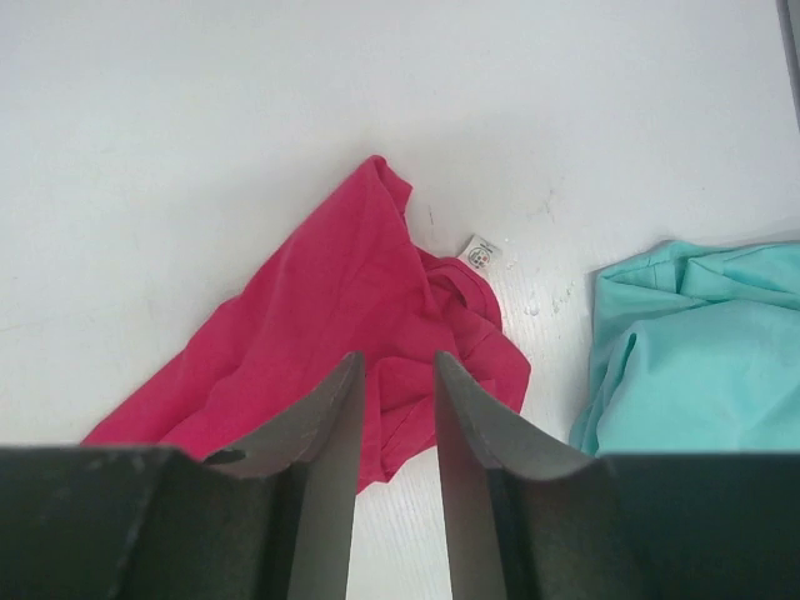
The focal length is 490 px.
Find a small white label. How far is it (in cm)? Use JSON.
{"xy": [479, 255], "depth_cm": 36.1}
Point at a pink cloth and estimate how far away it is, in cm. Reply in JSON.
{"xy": [348, 284], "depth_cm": 34.8}
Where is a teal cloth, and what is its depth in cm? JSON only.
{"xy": [695, 359], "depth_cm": 31.5}
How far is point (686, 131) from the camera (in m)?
0.36
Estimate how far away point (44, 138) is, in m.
0.37
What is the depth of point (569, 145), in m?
0.36
